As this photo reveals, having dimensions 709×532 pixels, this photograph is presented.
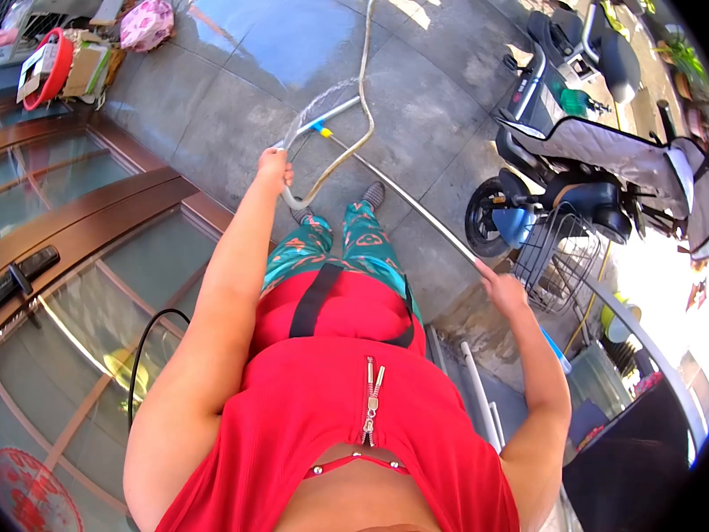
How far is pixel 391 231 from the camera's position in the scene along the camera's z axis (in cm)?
134.6

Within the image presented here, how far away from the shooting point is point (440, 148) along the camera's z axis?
1.173 m

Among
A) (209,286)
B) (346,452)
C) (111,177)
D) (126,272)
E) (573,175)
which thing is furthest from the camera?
(126,272)

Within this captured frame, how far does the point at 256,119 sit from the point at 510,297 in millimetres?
1243

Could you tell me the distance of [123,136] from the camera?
1097 millimetres

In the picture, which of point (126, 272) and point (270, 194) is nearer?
point (270, 194)

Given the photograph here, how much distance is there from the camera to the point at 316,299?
14.28 inches

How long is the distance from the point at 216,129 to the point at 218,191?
0.333 meters

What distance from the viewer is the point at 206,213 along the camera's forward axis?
3.817ft

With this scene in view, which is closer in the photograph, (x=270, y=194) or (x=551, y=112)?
(x=270, y=194)

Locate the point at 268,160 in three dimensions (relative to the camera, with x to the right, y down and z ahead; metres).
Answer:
(-0.160, -0.199, 0.467)

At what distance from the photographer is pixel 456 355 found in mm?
1657

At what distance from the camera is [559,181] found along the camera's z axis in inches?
26.99

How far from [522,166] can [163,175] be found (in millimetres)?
1651

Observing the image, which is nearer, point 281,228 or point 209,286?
point 209,286

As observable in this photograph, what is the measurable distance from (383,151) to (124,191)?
4.092ft

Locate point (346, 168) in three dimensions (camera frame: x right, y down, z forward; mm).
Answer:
(-31, -434, 1160)

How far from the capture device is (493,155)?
119.0 centimetres

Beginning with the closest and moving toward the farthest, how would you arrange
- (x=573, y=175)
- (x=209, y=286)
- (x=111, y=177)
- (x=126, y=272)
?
(x=209, y=286) → (x=573, y=175) → (x=111, y=177) → (x=126, y=272)

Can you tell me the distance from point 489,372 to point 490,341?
12.35 inches

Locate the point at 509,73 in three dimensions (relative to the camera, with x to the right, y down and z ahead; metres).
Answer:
(0.838, -0.971, 0.974)

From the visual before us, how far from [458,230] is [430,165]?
1.206ft

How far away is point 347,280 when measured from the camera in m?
0.430
